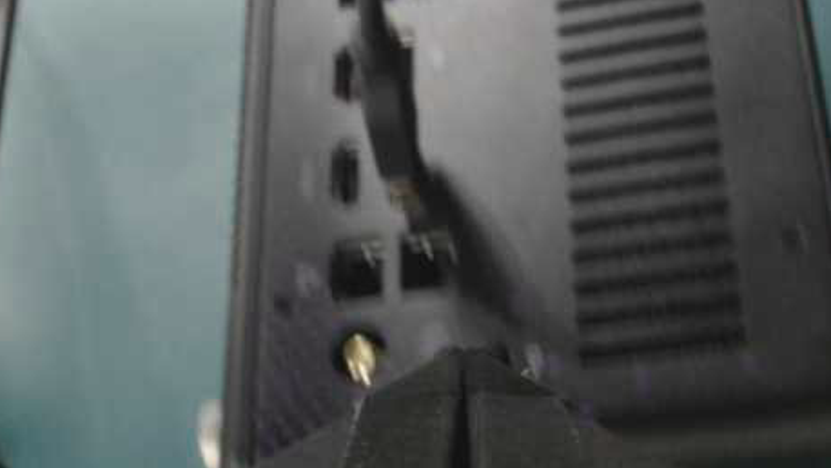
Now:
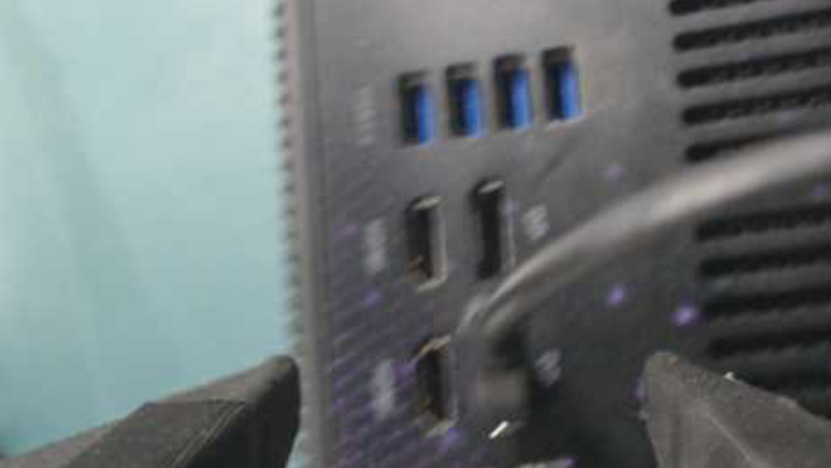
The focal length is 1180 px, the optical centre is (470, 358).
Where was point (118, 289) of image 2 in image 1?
[120, 312]
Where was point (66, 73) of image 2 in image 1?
[99, 138]
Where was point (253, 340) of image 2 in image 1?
hidden
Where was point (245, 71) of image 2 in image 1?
hidden
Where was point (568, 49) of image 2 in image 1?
out of view
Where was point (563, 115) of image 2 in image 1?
out of view
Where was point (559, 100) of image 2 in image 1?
out of view
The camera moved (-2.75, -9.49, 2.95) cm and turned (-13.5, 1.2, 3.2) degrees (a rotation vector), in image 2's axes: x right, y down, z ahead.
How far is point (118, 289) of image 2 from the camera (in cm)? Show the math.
Same point in image 1: (120, 312)
Lens distortion: small
Corrected for the turn = (120, 312) rotated by (13.5, -1.2, -3.2) degrees = (70, 46)
Shift in y = 46 - 289 = -243 px
Pixels from centre = 46 - 358 = -312 px
Depth = (focal length × move down - pixels from centre × move ahead) / shift = (1180 × (-9.49) - (-312) × 2.95) / (-243) = (-11198.2 - (-920.4)) / (-243) = -10277.8 / (-243) = 42.3 cm
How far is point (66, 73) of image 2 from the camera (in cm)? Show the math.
Same point in image 1: (99, 138)
Lens distortion: small
Corrected for the turn = (99, 138) rotated by (13.5, -1.2, -3.2) degrees = (22, -147)
Shift in y = -147 - 73 = -220 px
Pixels from centre = -147 - 358 = -505 px
Depth = (focal length × move down - pixels from centre × move ahead) / shift = (1180 × (-9.49) - (-505) × 2.95) / (-220) = (-11198.2 - (-1489.75)) / (-220) = -9708.45 / (-220) = 44.1 cm
